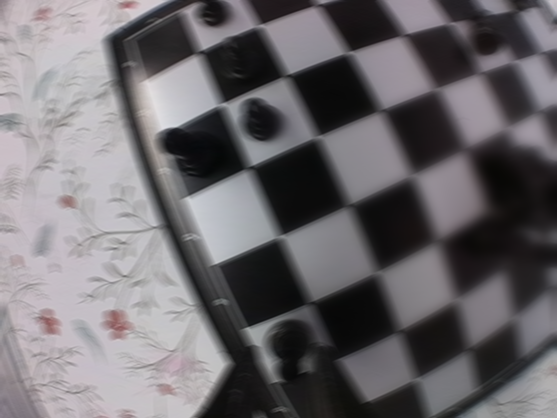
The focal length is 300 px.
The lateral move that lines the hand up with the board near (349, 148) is 28 mm to the right.
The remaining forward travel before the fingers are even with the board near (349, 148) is 58 mm.
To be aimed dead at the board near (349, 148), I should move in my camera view up.
